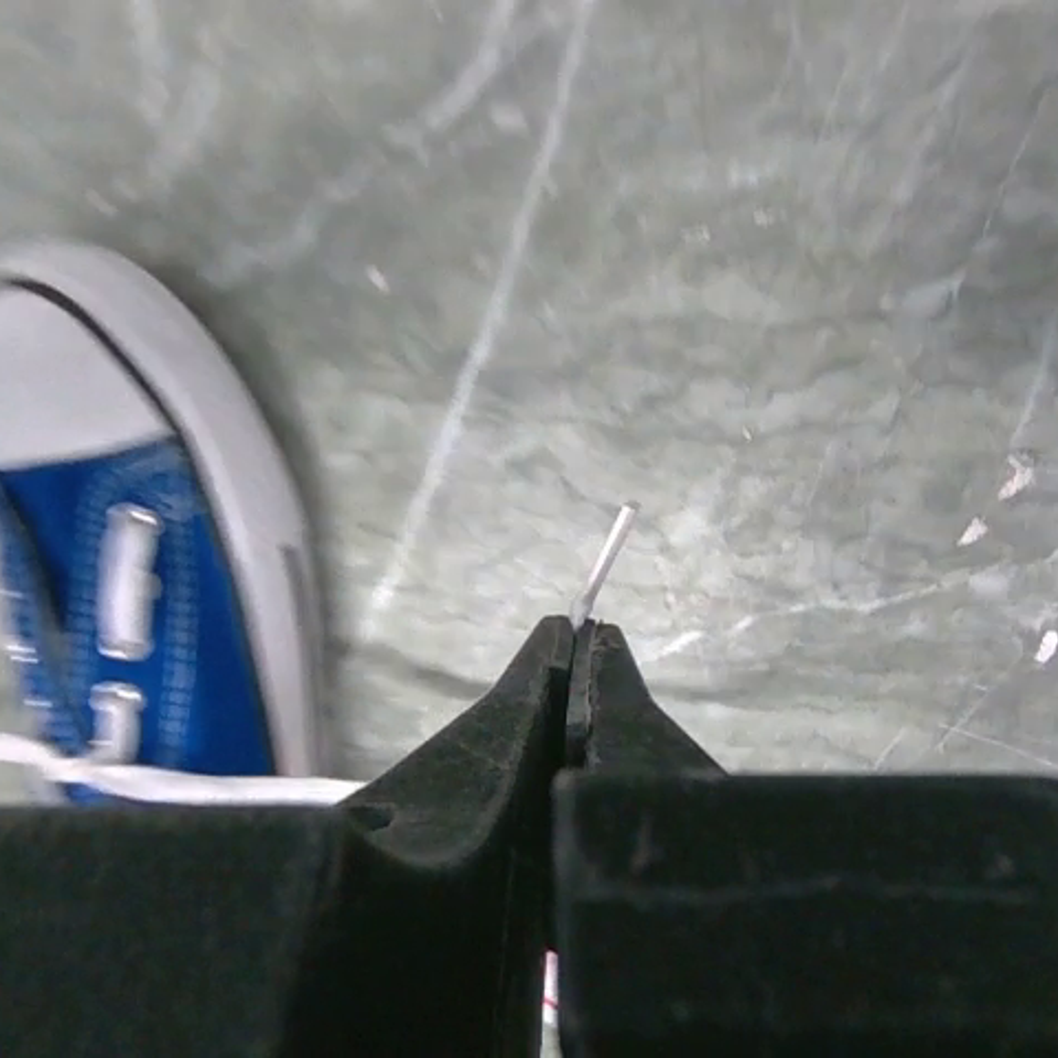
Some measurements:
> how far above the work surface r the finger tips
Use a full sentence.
The fingertips are 9.5 cm off the work surface.
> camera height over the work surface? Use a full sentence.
The camera is 22.0 cm above the work surface.
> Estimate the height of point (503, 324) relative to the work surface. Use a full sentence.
Point (503, 324) is 0.0 cm above the work surface.
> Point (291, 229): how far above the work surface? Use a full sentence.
Point (291, 229) is 0.0 cm above the work surface.
